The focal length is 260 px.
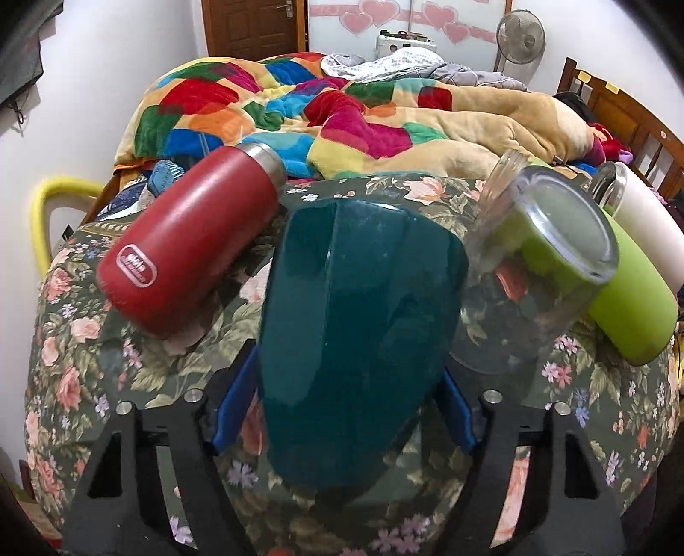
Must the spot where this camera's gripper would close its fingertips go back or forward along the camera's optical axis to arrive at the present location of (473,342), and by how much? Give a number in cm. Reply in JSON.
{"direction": "back", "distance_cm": 2.3}

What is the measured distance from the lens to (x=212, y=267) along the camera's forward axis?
4.95 inches

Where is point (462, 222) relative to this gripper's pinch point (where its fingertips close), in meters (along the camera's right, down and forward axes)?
(0.084, -0.072, 0.039)

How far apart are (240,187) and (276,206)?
30 millimetres

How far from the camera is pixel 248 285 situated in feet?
0.48

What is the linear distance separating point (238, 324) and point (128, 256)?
0.230 feet

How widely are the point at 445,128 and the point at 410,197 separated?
1.264 ft

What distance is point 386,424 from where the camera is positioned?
72 mm

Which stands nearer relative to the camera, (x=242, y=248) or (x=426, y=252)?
(x=426, y=252)

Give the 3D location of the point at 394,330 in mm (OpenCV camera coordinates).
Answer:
(14, 14, 67)

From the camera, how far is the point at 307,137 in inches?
15.40

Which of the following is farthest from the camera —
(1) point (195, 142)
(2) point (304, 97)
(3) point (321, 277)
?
(2) point (304, 97)

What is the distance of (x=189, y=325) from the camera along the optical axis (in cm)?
13.3

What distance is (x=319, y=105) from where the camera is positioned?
449 millimetres

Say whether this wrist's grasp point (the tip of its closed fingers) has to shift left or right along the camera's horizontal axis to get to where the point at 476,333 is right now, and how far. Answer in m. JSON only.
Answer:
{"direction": "right", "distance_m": 0.059}

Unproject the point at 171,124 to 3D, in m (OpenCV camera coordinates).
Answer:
(-0.326, -0.286, 0.357)

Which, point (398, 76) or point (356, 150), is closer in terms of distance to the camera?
point (356, 150)

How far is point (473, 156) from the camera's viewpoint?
14.98 inches

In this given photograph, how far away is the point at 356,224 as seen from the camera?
6.5 centimetres

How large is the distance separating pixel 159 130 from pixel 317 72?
53.3 cm

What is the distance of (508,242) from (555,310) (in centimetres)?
3.0

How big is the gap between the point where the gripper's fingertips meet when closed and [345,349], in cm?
6.7

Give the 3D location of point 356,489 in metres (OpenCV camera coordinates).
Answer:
(0.006, 0.096, 0.089)

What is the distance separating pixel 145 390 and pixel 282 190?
149mm

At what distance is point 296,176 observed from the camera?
1.200 feet

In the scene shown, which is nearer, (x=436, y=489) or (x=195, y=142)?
(x=436, y=489)

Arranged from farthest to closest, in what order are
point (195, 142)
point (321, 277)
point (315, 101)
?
point (315, 101), point (195, 142), point (321, 277)
